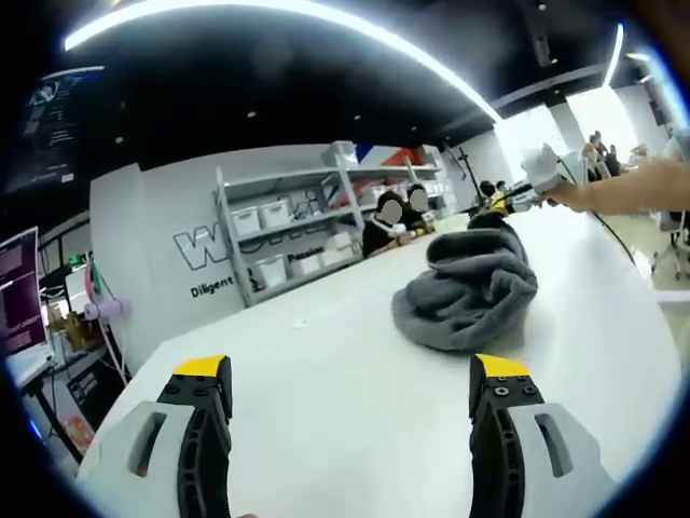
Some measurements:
Weighing the spot at pixel column 320, row 163 against the spot at pixel column 202, row 248 for camera distance, the nearer is the spot at pixel column 202, row 248.
The camera's distance to the spot at pixel column 163, row 253 comes out to 6 feet.
In this image, the depth of the spot at pixel column 367, row 148 is roughly 14 feet.
The camera's distance to the spot at pixel column 249, row 151 comes out to 9 feet.
From the lens, the spot at pixel column 160, row 289 is about 6 feet away.
The spot at pixel column 367, row 148 and the spot at pixel column 249, row 151 are 8 feet apart.
In camera coordinates, the spot at pixel column 305, row 271 has a depth of 8 feet.
